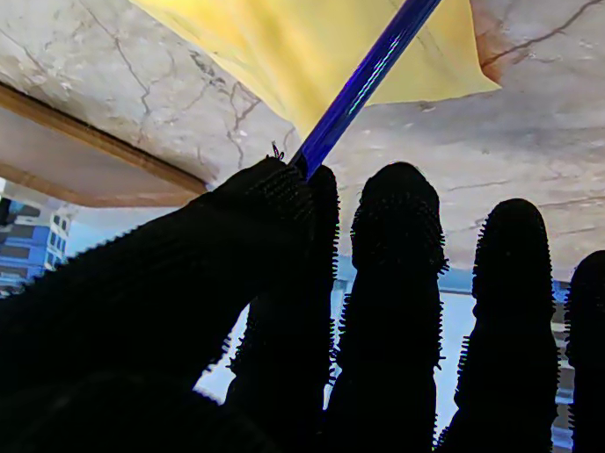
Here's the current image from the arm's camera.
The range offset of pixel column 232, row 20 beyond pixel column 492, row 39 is 27mm.
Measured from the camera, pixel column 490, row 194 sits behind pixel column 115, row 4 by 72mm.
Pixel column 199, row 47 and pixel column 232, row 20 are 37mm apart.
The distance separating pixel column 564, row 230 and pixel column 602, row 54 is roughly 182mm.
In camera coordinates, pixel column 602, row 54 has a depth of 138mm.
